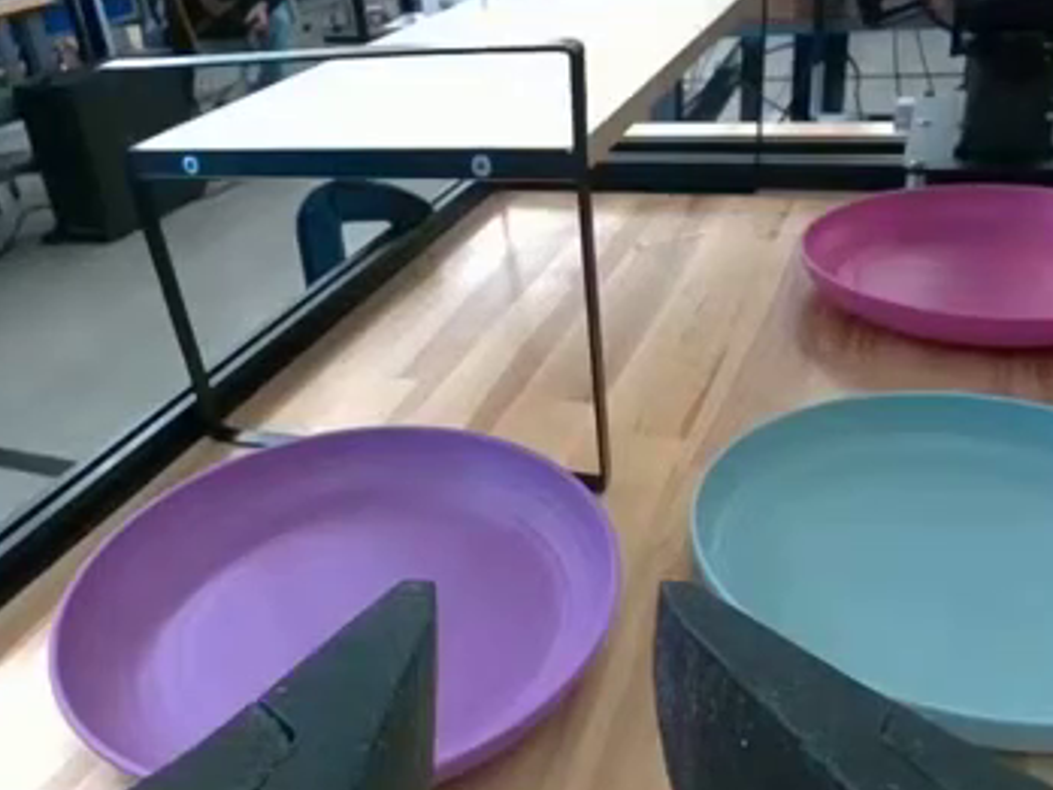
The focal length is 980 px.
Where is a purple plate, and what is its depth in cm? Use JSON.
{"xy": [358, 510], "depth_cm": 41.0}
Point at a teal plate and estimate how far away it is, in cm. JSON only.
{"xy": [990, 552], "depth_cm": 34.9}
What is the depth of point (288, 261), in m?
3.122
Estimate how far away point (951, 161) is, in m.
0.656
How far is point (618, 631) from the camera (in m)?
0.340
